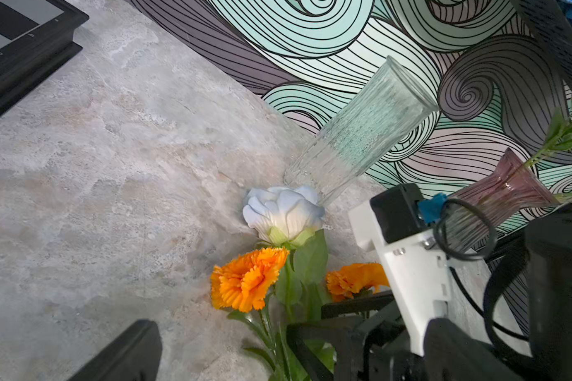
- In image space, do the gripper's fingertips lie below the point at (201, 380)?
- No.
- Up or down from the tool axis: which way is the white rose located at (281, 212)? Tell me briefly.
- Go down.
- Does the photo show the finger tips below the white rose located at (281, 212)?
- Yes.
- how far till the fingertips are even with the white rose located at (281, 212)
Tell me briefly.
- About 16.7 centimeters, forward only.
